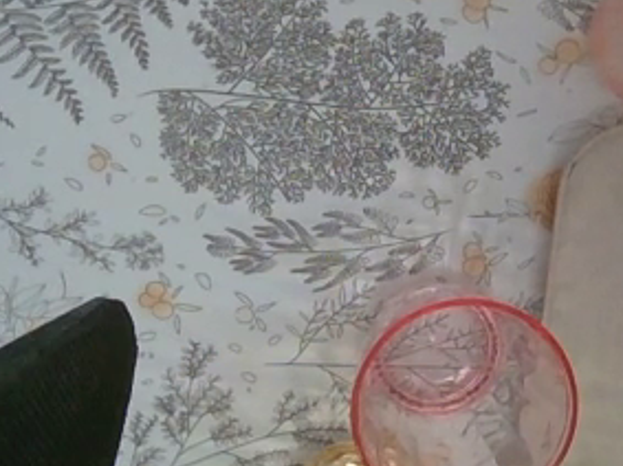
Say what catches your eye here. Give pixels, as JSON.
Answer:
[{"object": "pink glass", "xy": [461, 407]}]

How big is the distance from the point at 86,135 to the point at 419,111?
148 mm

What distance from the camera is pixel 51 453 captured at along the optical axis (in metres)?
0.118

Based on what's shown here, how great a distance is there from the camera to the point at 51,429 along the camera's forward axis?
0.386ft

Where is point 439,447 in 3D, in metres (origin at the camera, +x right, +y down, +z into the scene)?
(0.061, 0.102, 0.407)

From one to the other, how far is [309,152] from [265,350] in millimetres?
93

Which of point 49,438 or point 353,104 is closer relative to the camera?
point 49,438

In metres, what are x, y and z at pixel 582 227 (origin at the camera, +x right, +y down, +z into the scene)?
(0.126, -0.003, 0.390)

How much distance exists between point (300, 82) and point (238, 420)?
0.159 metres

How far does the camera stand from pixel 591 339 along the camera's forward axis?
397 mm

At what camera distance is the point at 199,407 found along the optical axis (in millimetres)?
406

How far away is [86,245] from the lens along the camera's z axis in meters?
0.396

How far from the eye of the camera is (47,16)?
38.2 cm

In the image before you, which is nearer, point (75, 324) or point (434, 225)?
point (75, 324)

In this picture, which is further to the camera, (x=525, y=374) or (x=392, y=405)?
(x=392, y=405)

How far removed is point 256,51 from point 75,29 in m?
0.079

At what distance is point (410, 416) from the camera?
40.4 cm

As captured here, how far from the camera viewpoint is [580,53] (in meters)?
0.382
